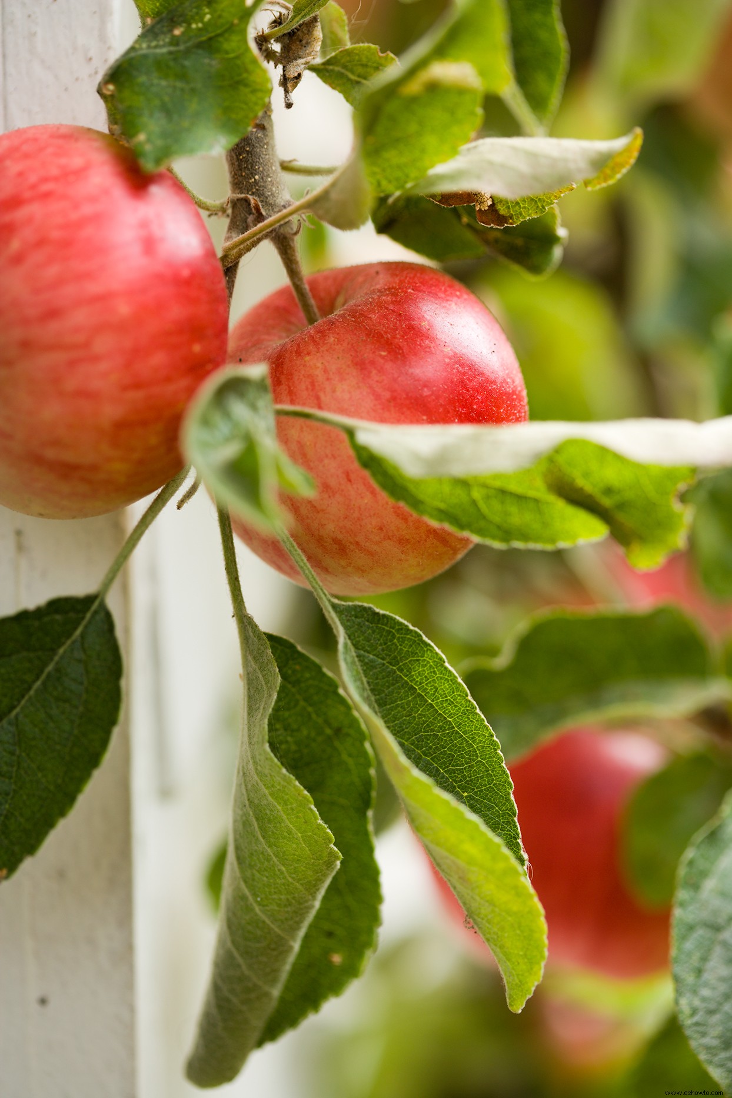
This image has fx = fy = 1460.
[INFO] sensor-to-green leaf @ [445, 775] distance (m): 0.31
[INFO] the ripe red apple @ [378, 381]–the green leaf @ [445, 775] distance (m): 0.08
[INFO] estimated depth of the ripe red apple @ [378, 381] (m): 0.30
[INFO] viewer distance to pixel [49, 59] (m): 0.33
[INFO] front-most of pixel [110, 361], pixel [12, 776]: pixel [110, 361]
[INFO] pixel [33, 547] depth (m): 0.36
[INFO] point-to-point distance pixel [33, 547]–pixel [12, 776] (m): 0.06
